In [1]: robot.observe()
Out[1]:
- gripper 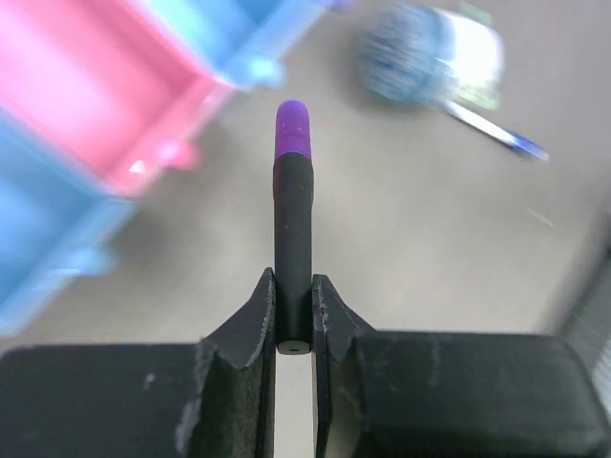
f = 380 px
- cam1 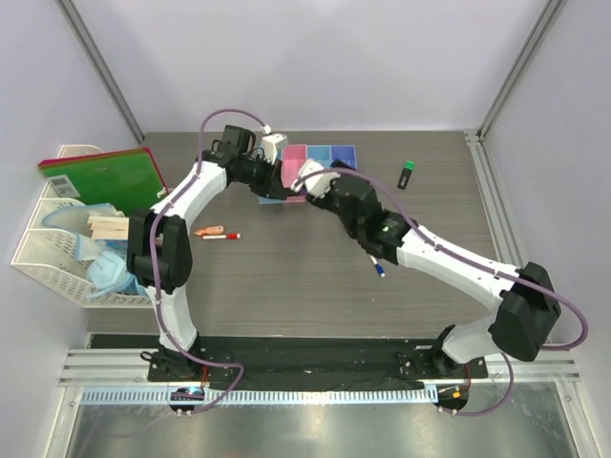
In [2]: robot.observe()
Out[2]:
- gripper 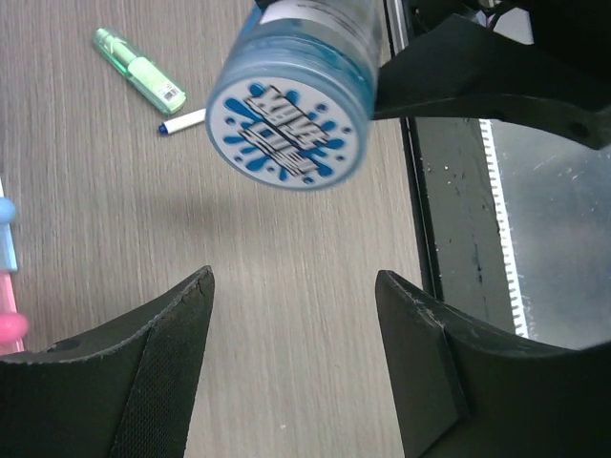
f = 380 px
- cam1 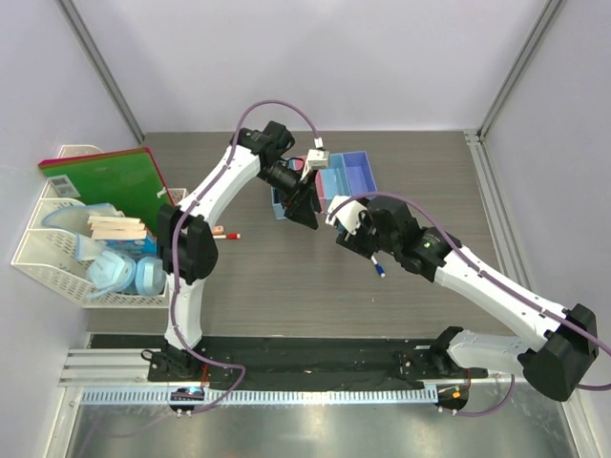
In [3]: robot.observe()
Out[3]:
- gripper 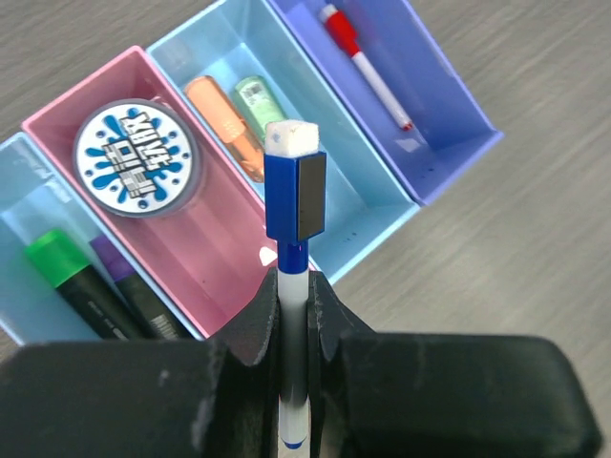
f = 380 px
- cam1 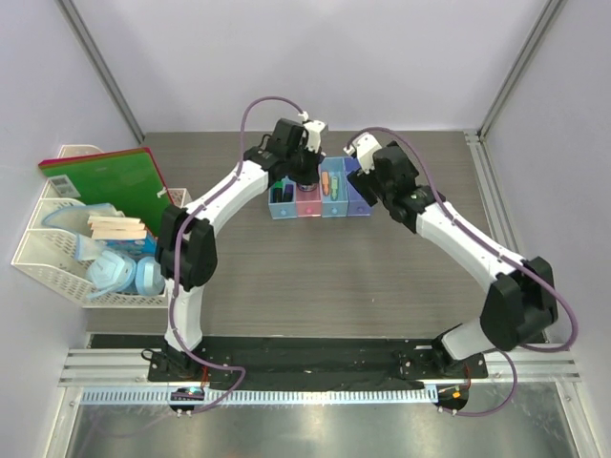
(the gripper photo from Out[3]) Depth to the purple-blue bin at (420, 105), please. 28.4 cm
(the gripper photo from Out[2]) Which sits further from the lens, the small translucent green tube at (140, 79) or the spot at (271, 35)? the small translucent green tube at (140, 79)
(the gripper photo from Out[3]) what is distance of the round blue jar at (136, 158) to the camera 20.0 cm
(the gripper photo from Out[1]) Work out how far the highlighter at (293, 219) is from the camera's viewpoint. 13.2 cm
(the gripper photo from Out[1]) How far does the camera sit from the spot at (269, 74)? 18.8 cm
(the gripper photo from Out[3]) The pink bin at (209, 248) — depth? 27.9 cm
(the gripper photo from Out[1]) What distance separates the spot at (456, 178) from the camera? 34.4 cm
